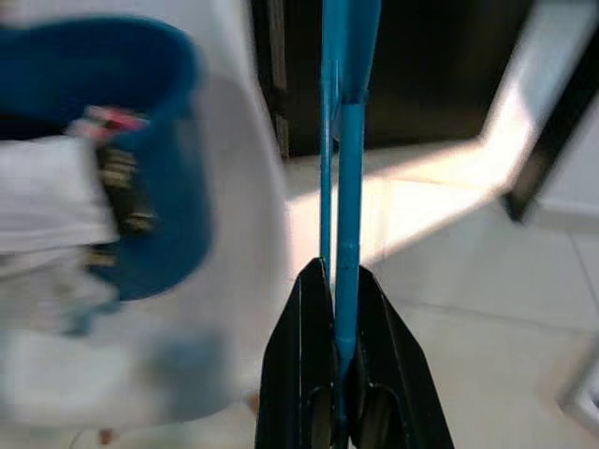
> What is the true 3D distance from point (222, 354) to point (140, 15), in millimeters? No need to be exact. Just the number.
463
> How far from the camera would you say point (556, 142) is, in millimeters? No need to be exact. Just the number.
929
> How far back from the lens is point (574, 269), in millimeters? No need to be exact. Just the number.
983
> Can you tell how far point (378, 375) is from the camera, in millimeters? No need to be exact. Just the number.
66
> What's the distance to point (140, 15) from the camera position, in millimeters? No need to be exact. Just the number.
500
> Tell me if point (74, 208) is nearer to the camera than 170 mm. Reply YES or NO.
NO
> How far does the camera sit from point (222, 354), in millimeters? No need to be exact. Just the number.
499
